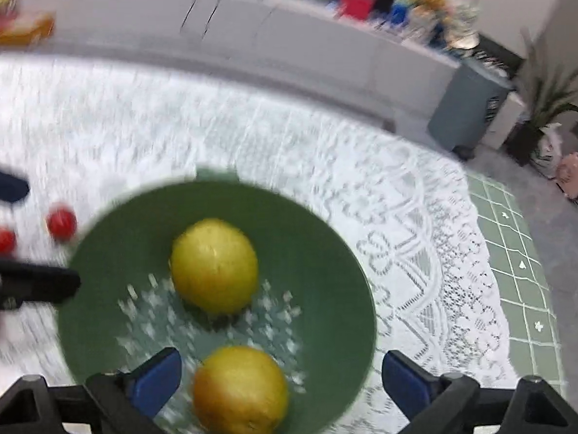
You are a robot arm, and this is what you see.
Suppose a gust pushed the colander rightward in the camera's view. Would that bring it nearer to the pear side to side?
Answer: no
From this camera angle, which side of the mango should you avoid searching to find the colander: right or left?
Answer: left
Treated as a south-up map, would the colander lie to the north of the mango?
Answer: no
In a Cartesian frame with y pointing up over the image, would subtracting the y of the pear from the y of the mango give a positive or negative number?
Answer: negative
